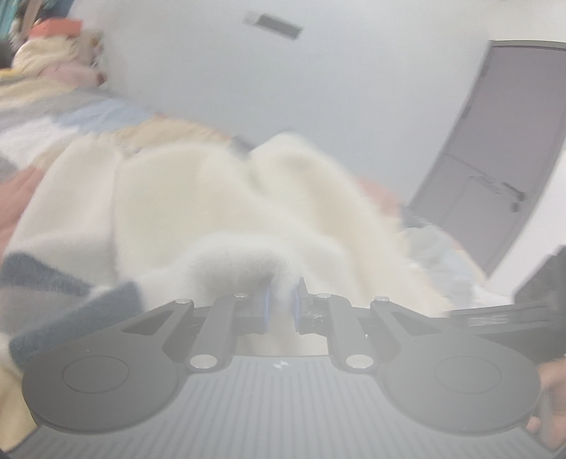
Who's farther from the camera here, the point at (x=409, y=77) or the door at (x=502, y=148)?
the point at (x=409, y=77)
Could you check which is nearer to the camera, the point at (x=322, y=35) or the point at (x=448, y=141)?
the point at (x=322, y=35)
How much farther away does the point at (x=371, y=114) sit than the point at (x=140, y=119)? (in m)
around 1.01 m
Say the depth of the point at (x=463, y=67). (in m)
around 1.33 m
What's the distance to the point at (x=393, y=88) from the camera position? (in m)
around 1.44 m
